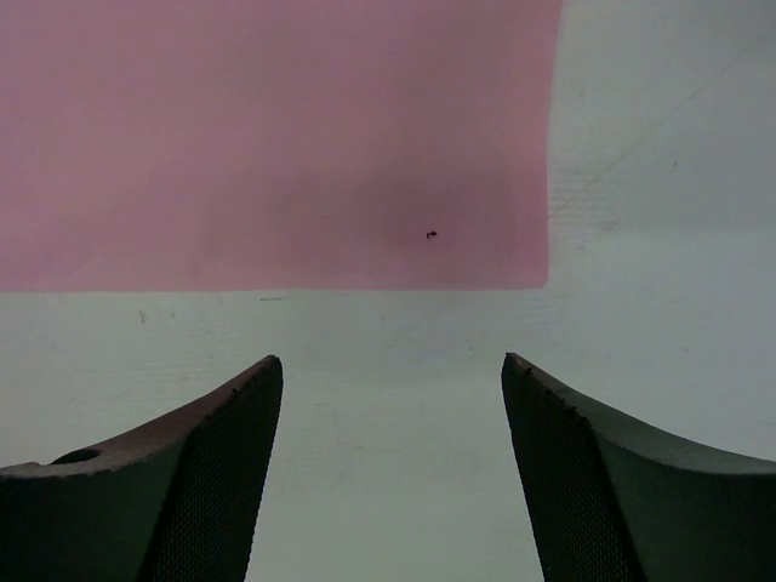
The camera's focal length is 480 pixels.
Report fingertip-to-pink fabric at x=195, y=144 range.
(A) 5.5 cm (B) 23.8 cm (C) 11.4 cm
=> C
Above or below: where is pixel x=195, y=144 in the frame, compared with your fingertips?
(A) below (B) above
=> B
